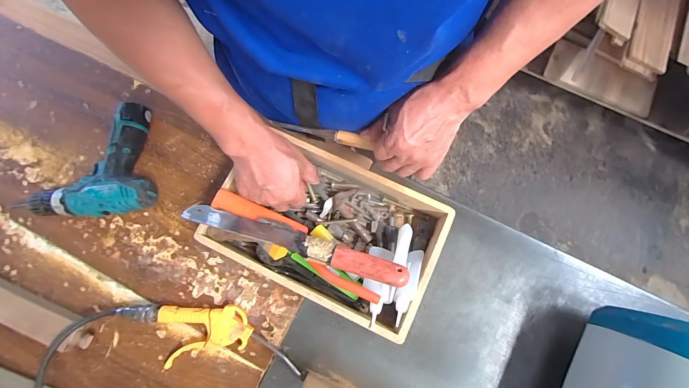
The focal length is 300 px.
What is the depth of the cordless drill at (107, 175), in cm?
51.0
